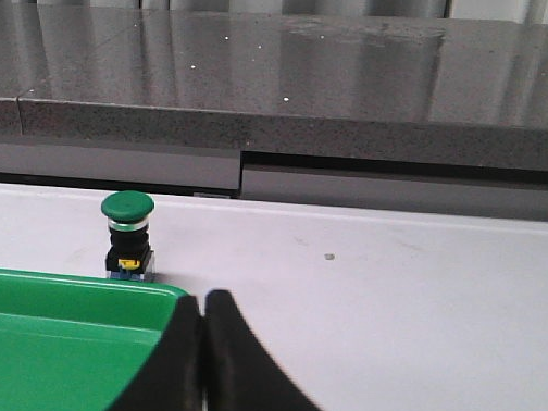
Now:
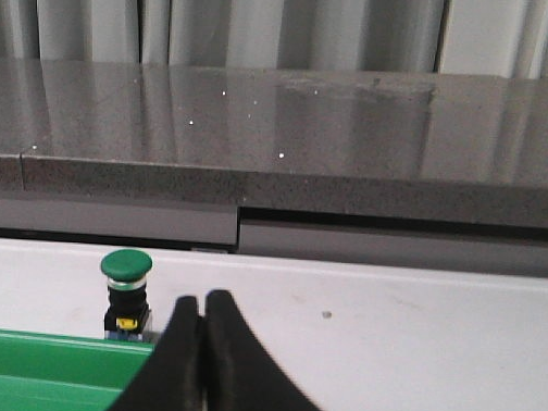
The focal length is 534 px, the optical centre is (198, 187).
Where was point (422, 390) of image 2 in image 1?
[424, 329]
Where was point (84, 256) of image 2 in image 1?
[84, 199]
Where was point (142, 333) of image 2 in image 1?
[145, 273]
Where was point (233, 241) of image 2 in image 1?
[235, 186]
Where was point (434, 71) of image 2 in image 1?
[444, 16]
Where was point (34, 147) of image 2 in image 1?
[31, 90]
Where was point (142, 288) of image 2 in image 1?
[144, 229]
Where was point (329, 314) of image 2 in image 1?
[332, 256]
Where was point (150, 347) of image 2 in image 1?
[152, 286]
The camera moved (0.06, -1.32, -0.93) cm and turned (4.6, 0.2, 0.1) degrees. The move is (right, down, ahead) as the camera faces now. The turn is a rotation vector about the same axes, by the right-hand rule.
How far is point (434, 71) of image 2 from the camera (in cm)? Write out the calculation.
Same point in image 1: (444, 16)
Lens distortion: small
Corrected for the turn = (444, 16) rotated by (-4.6, -0.2, -0.1) degrees = (436, 62)
Parallax in y = 62 - 71 = -9 px, too small to triangulate
Depth: about 112.9 cm
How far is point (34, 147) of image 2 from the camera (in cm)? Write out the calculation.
Same point in image 1: (31, 90)
Lens distortion: small
Corrected for the turn = (31, 90) rotated by (-4.6, -0.2, -0.1) degrees = (31, 134)
Parallax in y = 134 - 147 = -13 px
Pixels from centre = 134 - 187 = -53 px
Depth = (focal length * move down - pixels from centre * move ahead) / parallax = (534 * (-1.32) - (-53) * (-0.93)) / (-13) = (-704.88 - 49.29) / (-13) = -754.17 / (-13) = 58.0 cm
